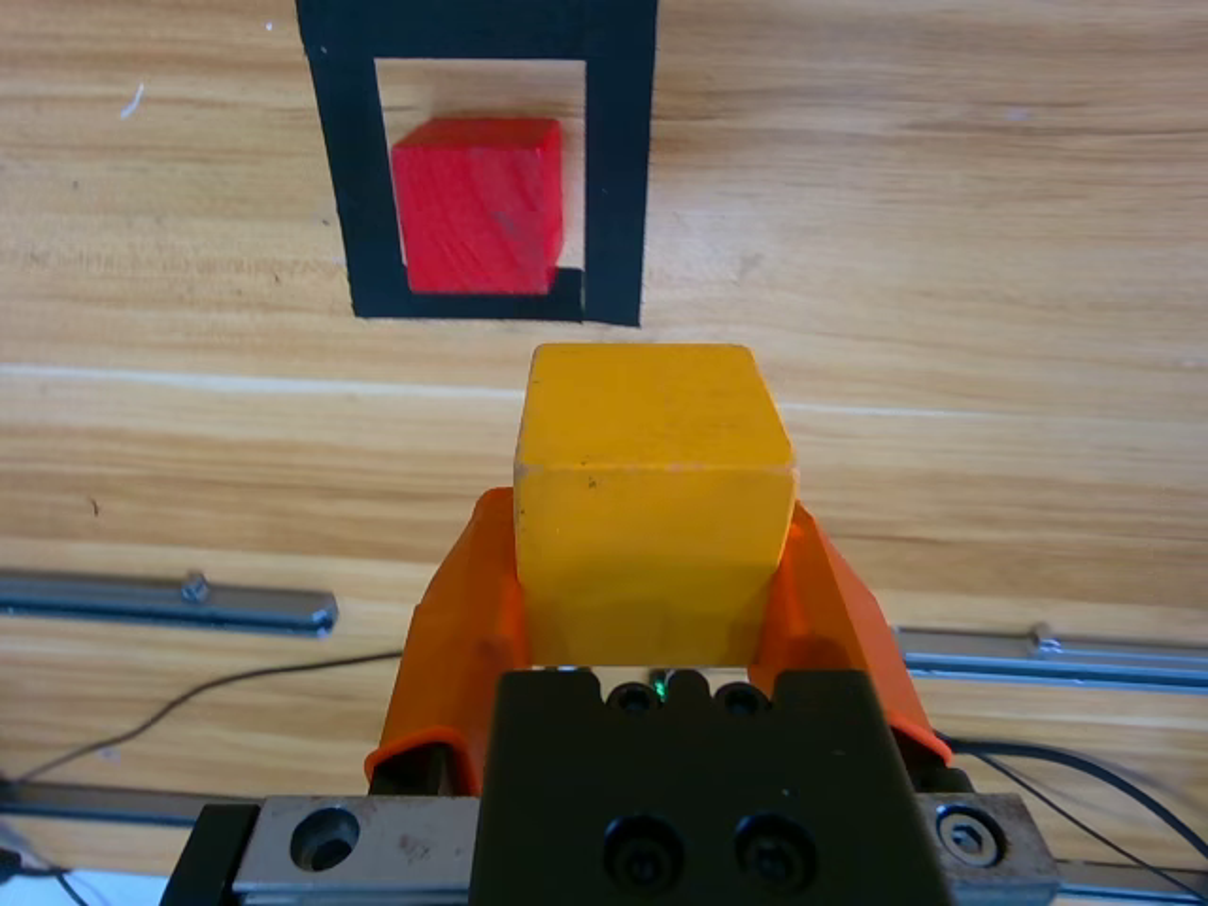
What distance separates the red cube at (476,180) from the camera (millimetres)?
Approximately 191 millimetres.

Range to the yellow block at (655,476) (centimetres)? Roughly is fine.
Approximately 10 centimetres.

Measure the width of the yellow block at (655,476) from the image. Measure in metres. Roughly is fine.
Approximately 0.04 metres.

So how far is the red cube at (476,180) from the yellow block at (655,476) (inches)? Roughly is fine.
Approximately 5 inches.

